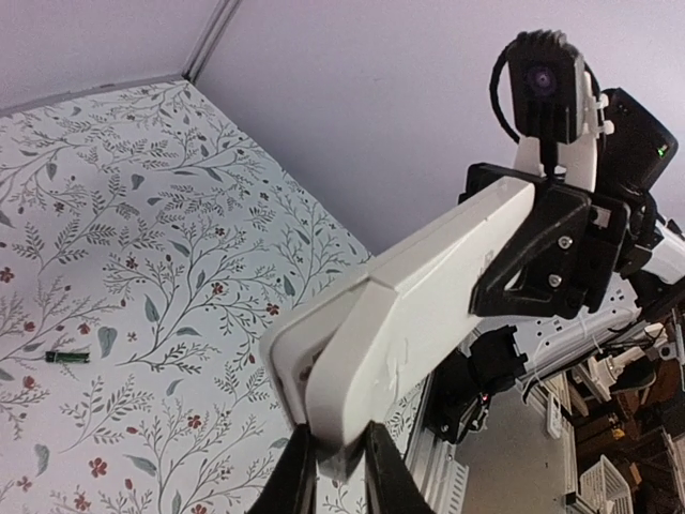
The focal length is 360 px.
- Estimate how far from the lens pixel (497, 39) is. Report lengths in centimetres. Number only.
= 48.6
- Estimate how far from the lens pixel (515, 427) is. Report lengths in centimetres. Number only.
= 61.8
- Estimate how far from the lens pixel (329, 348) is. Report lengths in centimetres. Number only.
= 8.5
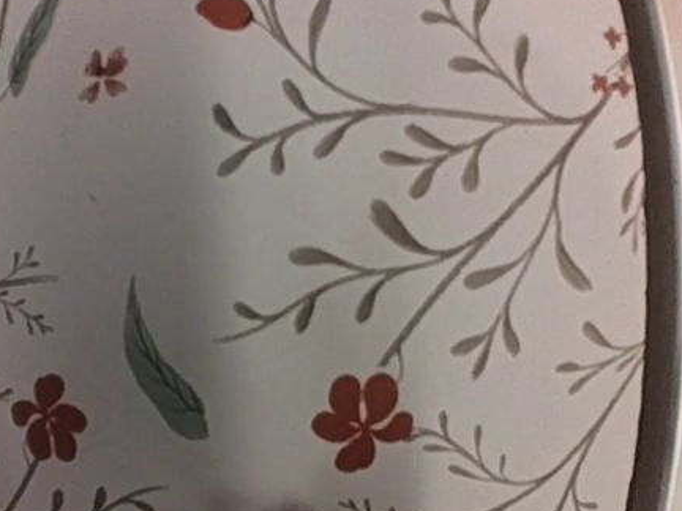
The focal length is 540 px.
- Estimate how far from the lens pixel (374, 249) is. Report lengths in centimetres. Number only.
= 9.4
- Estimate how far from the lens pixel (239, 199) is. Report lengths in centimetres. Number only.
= 9.3
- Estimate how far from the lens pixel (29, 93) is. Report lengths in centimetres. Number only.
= 9.1
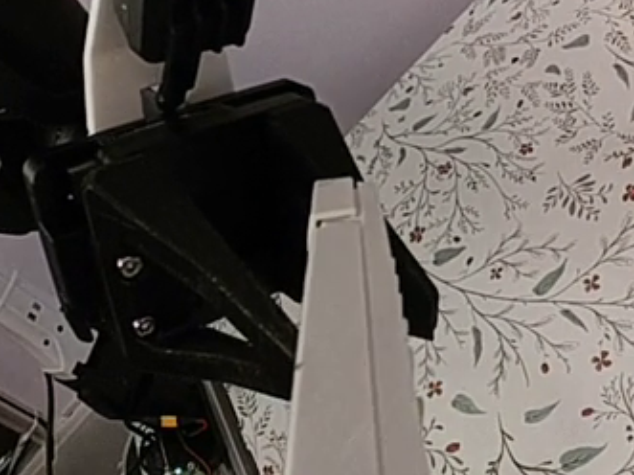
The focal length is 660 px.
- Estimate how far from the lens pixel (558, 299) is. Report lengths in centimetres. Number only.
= 44.7
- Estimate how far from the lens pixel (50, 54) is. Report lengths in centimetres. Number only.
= 22.4
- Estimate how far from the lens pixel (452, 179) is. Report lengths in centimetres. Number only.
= 60.6
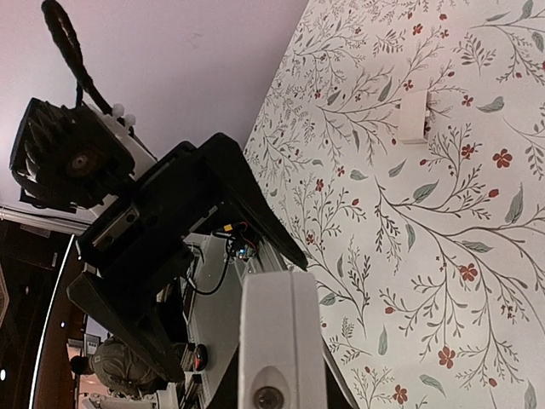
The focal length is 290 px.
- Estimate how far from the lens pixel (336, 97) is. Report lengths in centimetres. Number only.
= 40.7
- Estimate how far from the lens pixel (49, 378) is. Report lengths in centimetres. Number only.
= 289.9
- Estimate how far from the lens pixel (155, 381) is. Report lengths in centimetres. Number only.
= 210.3
